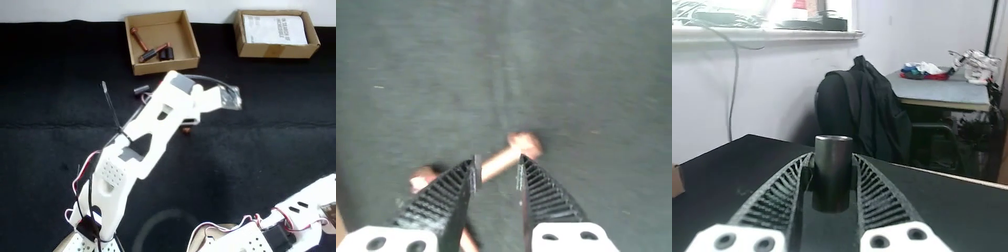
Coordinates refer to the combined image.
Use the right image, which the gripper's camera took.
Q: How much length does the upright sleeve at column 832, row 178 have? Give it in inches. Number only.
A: 1.6
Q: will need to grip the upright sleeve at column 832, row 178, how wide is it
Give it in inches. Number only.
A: 0.8
